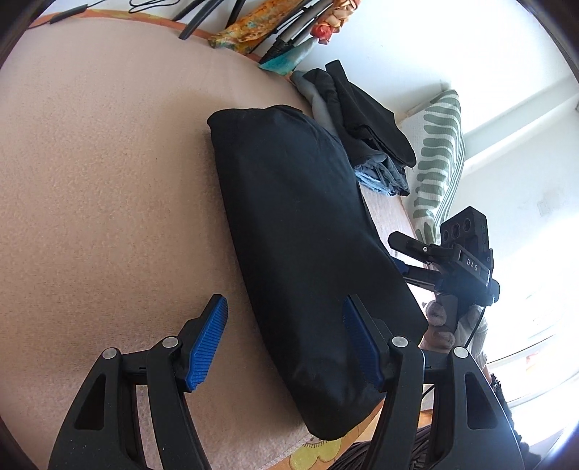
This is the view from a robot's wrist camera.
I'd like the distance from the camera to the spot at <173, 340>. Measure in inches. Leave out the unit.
2.7

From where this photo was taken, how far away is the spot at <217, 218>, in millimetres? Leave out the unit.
142

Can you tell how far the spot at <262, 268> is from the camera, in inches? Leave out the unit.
4.9

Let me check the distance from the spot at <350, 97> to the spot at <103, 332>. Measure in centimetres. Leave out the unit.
38.9

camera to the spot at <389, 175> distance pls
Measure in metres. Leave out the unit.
0.339

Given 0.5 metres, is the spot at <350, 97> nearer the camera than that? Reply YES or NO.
YES

